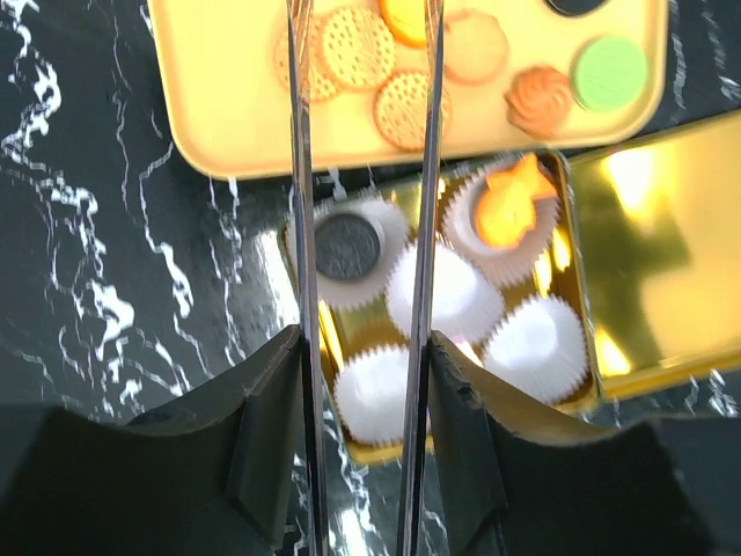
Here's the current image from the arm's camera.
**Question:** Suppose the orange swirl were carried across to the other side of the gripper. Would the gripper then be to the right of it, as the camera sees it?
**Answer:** Yes

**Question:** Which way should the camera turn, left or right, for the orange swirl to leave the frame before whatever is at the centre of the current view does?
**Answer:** Left

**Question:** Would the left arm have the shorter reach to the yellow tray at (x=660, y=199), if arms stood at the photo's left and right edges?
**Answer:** No

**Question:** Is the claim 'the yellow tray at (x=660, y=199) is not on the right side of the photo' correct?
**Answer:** No

